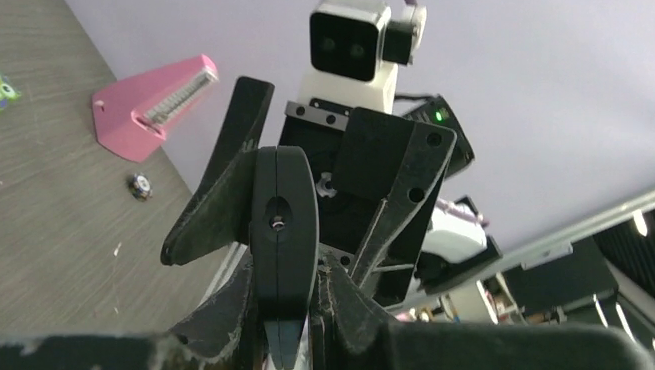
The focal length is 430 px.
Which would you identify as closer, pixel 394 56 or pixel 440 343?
pixel 440 343

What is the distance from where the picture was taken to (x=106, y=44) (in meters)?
0.78

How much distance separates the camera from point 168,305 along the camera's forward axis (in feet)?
2.00

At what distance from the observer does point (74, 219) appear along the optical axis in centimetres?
51.8

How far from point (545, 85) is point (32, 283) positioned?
0.84m

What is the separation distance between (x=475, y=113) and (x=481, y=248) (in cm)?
35.6

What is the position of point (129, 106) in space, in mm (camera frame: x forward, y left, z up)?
(644, 303, 120)

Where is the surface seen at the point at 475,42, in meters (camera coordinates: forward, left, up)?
(0.788, -0.261, 0.252)

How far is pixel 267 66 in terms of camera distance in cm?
80.6

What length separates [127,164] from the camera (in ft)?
2.25

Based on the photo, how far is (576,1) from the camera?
0.77 metres

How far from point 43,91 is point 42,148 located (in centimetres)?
10.3

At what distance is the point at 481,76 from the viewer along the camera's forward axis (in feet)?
2.64

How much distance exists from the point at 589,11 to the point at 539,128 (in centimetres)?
20.7

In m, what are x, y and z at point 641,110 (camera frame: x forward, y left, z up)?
(0.814, -0.566, 0.134)

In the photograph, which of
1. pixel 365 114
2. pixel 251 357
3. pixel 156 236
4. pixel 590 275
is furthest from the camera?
pixel 590 275

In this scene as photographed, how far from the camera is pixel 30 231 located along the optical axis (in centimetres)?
45.1

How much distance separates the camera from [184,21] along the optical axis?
78.5 centimetres

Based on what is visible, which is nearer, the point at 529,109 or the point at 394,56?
the point at 394,56

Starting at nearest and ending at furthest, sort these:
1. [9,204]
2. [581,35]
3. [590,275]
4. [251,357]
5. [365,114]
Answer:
[251,357]
[365,114]
[9,204]
[581,35]
[590,275]

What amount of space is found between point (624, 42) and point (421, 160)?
76.1 centimetres

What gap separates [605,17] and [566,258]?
1.766 feet

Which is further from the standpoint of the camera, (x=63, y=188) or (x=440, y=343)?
(x=63, y=188)
